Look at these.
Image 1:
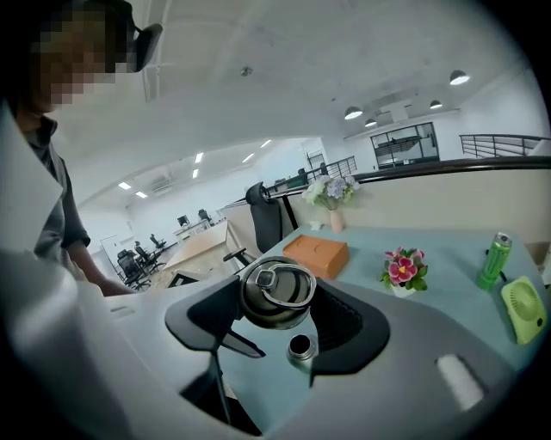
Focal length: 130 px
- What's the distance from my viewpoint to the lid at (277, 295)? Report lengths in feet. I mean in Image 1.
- Approx. 0.3 ft
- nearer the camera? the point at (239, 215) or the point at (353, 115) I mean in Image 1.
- The point at (239, 215)
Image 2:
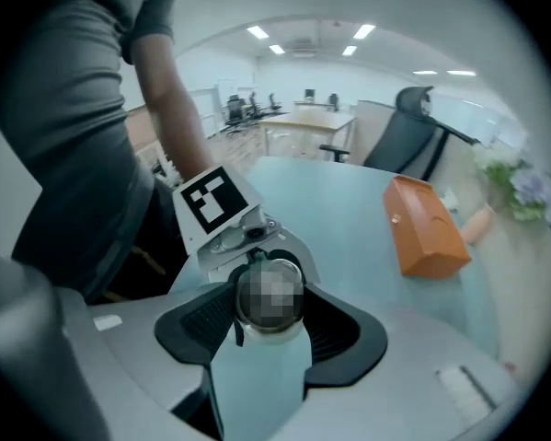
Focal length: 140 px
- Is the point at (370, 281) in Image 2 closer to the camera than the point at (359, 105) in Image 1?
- Yes
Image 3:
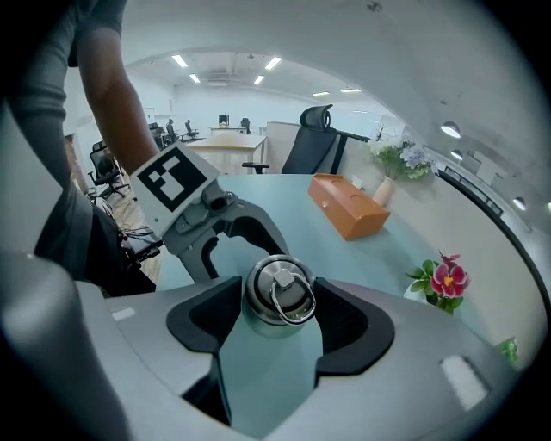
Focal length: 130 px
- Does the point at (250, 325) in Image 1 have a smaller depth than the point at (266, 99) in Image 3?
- Yes
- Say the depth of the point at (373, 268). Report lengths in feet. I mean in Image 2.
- Approx. 0.7 ft
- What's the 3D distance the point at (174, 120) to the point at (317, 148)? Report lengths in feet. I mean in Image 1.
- Approx. 15.1 ft
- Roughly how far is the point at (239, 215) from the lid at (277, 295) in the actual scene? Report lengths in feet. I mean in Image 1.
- Approx. 5.8 ft
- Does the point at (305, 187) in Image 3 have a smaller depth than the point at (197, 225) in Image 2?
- No
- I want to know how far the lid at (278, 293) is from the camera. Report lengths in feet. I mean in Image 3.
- Approx. 0.3 ft
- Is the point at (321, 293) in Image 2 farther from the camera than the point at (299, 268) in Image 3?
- No
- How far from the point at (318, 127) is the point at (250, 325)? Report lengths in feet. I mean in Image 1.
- Approx. 16.2 ft
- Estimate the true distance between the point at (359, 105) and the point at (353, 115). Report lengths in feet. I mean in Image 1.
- Approx. 5.8 ft
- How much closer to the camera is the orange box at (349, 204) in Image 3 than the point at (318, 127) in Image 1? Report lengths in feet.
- 11.1 ft
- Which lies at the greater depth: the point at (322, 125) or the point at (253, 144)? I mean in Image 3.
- The point at (253, 144)
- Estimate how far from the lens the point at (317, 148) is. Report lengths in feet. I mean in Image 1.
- Approx. 15.1 ft
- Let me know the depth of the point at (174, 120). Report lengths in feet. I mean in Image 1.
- Approx. 5.2 ft
